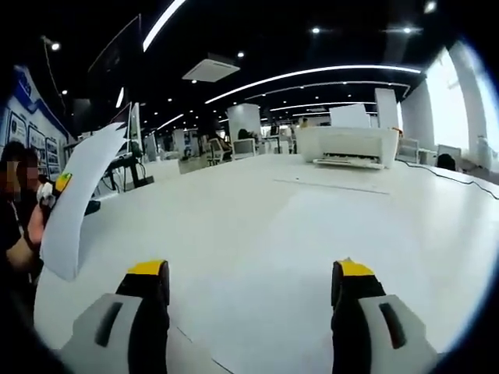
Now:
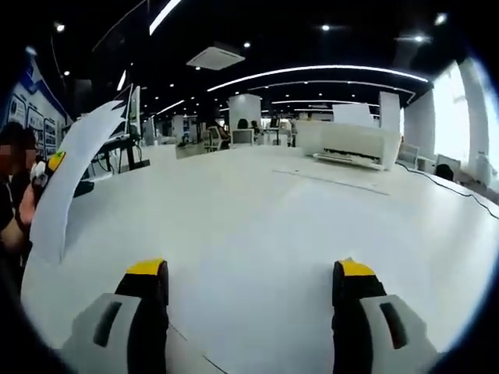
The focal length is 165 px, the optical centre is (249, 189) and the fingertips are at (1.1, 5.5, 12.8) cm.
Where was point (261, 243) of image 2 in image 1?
[264, 251]
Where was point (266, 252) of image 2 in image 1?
[268, 259]
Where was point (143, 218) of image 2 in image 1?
[152, 234]
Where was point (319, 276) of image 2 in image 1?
[319, 278]
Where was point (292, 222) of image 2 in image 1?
[293, 229]
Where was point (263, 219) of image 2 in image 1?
[265, 228]
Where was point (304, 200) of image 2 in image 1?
[305, 207]
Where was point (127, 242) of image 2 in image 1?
[137, 257]
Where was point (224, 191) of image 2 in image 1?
[228, 204]
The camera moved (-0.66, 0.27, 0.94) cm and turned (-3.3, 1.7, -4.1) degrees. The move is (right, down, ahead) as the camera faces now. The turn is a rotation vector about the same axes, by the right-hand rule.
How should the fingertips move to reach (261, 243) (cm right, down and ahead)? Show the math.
Match in image 1: (264, 251)
Lens distortion: small
Without the rotation = (264, 251) rotated by (3.3, -1.7, 4.1) degrees = (255, 241)
Shift in x = 255 - 261 = -6 px, too small to triangulate
Depth ≈ 15.1 cm
Right of the camera ≈ 1.1 cm
Down from the camera ≈ 5.2 cm
From the fingertips = (right, down, depth) - fingertips = (1.1, 5.2, 15.1) - (1.1, 5.5, 12.8) = (0.0, -0.3, 2.3) cm
Between the fingers? no
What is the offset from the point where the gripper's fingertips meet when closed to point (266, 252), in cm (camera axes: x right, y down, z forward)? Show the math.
Match in image 1: (268, 259)
Lens distortion: small
Without the rotation = (268, 259) rotated by (3.3, -1.7, 4.1) degrees = (258, 249)
Shift in x = 258 - 266 = -8 px, too small to triangulate
Depth ≈ 14.0 cm
Right of the camera ≈ 1.5 cm
Down from the camera ≈ 5.7 cm
From the fingertips = (right, down, depth) - fingertips = (1.5, 5.7, 14.0) - (1.1, 5.5, 12.8) = (0.4, 0.2, 1.2) cm
Between the fingers? maybe
